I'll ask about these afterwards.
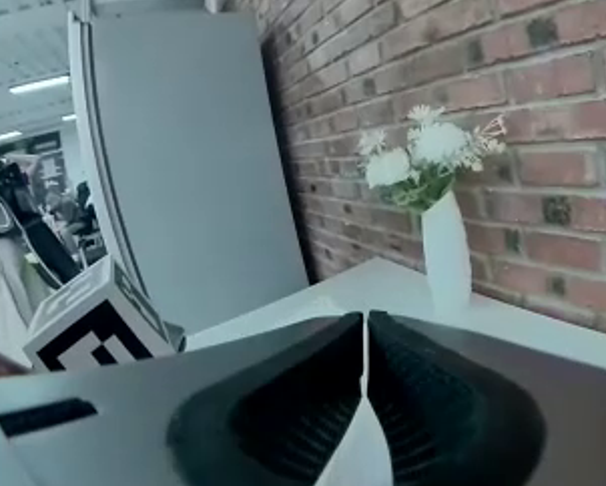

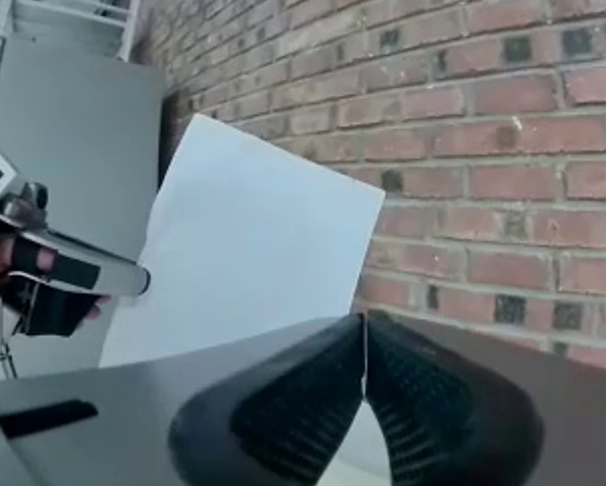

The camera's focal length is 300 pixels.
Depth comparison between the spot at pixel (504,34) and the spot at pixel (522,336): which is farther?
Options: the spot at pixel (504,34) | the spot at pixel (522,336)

the spot at pixel (522,336)

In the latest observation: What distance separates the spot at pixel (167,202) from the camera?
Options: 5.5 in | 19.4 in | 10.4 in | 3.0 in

10.4 in

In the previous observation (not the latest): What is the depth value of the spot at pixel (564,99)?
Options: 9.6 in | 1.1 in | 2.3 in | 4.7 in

9.6 in

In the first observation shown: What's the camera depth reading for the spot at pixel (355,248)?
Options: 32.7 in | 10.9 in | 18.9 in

32.7 in

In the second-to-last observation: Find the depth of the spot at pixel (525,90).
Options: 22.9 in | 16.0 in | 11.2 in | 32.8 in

11.2 in

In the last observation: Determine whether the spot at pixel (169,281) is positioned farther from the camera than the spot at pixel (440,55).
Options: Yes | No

No

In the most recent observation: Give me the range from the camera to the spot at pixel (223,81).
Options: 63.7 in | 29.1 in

29.1 in

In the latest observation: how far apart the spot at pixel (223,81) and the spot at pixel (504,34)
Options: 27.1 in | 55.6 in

27.1 in

